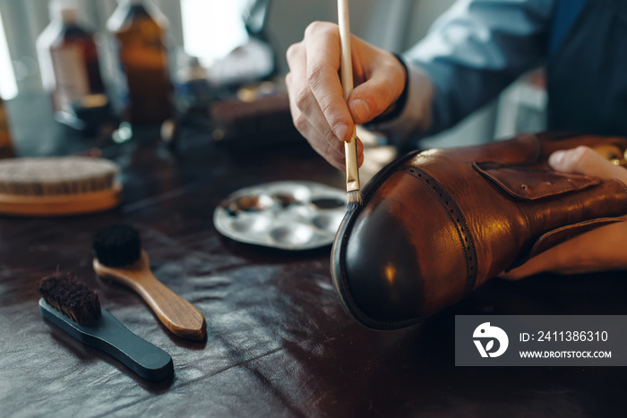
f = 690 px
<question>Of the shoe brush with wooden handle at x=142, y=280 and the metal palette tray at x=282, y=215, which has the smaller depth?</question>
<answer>the shoe brush with wooden handle</answer>
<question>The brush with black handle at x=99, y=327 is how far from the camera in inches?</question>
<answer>23.9 in</answer>
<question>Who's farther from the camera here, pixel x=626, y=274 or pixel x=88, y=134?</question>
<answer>pixel x=88, y=134</answer>
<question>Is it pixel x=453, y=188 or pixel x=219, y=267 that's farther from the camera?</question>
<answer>pixel x=219, y=267</answer>
